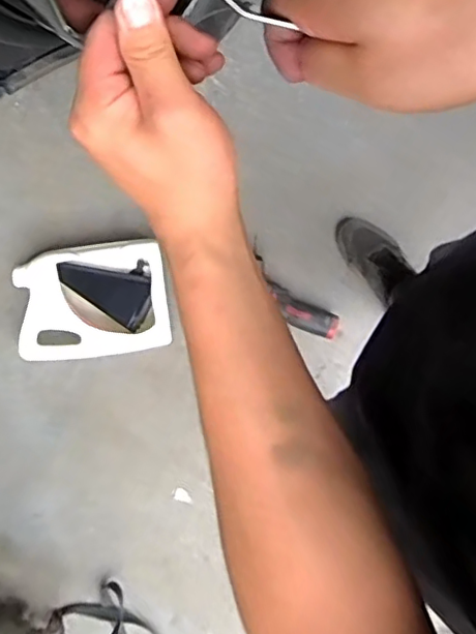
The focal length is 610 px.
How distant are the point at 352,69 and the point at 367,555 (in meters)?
0.208

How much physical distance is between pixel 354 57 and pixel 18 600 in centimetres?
134.2

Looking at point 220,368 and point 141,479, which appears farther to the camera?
point 141,479

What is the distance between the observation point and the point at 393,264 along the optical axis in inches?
50.28

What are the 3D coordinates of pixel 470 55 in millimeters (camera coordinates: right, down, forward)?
(79, -89, 201)

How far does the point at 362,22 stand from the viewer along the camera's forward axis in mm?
203

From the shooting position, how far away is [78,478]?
1.306 meters

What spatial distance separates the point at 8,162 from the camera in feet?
4.197

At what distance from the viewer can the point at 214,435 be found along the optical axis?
0.985ft

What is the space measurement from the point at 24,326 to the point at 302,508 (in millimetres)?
1016

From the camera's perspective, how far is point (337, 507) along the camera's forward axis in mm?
301

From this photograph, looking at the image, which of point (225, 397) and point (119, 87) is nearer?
point (119, 87)

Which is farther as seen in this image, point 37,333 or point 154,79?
point 37,333

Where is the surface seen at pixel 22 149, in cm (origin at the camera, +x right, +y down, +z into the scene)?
(-49.2, -38.3, 130.2)

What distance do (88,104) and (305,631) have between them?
0.240 m

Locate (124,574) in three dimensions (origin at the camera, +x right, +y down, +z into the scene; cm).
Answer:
(-22.9, 47.4, 131.8)

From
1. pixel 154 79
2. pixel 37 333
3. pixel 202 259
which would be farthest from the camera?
pixel 37 333

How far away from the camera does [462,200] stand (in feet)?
4.256

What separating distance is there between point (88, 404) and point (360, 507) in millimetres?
1046

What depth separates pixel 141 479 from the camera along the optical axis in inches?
52.25

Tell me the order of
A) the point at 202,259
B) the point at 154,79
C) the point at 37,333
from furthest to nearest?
the point at 37,333 → the point at 202,259 → the point at 154,79

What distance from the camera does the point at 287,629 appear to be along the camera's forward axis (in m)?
0.297

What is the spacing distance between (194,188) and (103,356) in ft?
3.335
